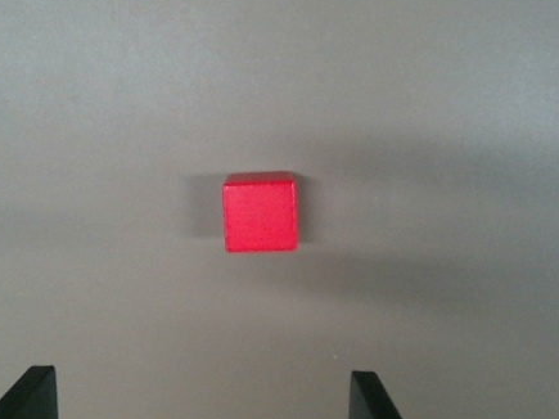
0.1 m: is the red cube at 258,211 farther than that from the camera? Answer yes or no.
Yes
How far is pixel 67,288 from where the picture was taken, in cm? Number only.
40.2
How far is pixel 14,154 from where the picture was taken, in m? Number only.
0.378
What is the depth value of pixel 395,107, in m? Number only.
0.378
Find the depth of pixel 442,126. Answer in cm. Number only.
38.2
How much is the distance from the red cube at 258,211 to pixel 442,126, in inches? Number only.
6.1
